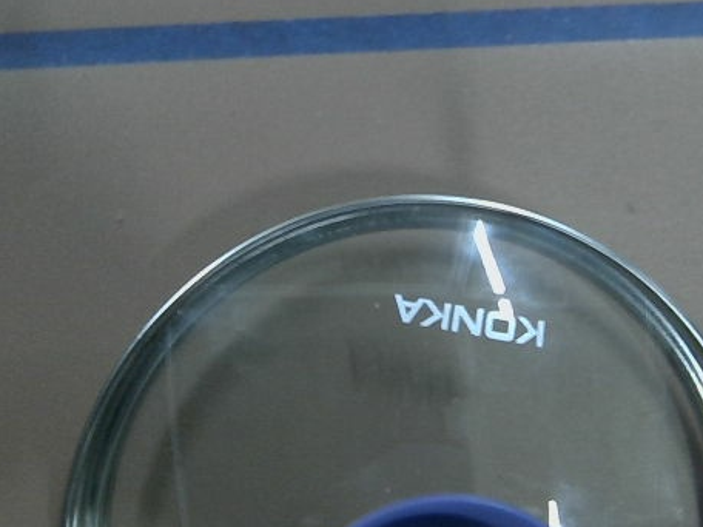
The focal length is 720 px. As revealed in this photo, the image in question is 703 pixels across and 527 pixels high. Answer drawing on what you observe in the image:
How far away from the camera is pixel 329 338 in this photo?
0.620ft

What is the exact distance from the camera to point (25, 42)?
19.4 centimetres

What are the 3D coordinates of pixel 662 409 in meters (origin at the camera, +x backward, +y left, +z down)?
(-0.186, -0.082, 0.039)

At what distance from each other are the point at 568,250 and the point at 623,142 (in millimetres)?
34

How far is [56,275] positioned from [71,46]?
0.199 feet

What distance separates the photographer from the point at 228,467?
189 millimetres

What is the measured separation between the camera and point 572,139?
192 millimetres

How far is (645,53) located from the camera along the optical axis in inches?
7.55

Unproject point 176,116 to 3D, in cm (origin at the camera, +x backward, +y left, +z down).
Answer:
(-19.3, 4.6, -3.9)

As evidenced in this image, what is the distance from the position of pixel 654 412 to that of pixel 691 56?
0.098 meters

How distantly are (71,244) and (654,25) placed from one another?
168mm

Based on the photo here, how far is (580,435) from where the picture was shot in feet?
0.614

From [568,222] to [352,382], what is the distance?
72 mm

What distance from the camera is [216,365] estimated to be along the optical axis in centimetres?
18.9

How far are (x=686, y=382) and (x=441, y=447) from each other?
0.221ft

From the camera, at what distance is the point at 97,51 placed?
0.636ft

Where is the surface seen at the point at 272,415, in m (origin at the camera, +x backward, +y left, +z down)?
(-0.189, 0.020, 0.039)

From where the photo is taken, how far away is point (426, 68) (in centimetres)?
19.2
